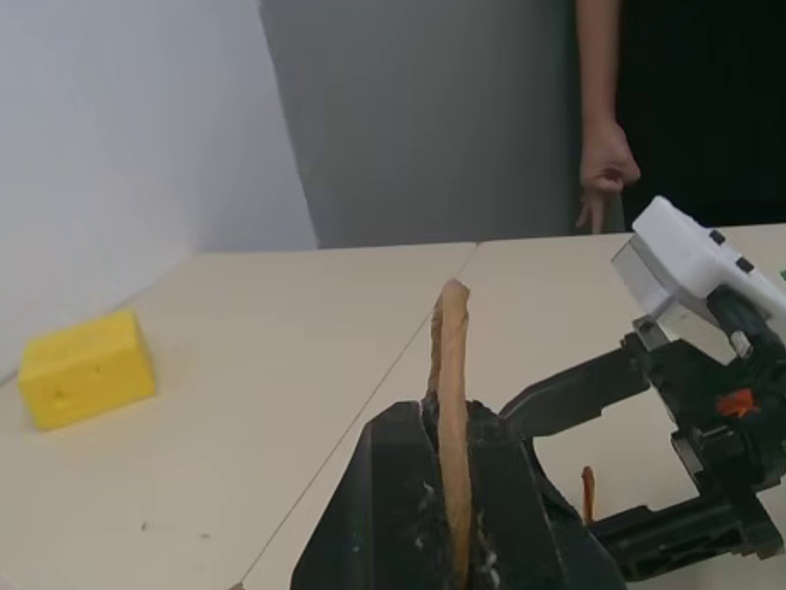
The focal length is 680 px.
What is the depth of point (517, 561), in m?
0.062
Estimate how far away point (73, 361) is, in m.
0.541
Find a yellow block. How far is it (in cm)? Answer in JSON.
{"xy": [90, 368], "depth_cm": 54.4}
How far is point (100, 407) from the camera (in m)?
0.555
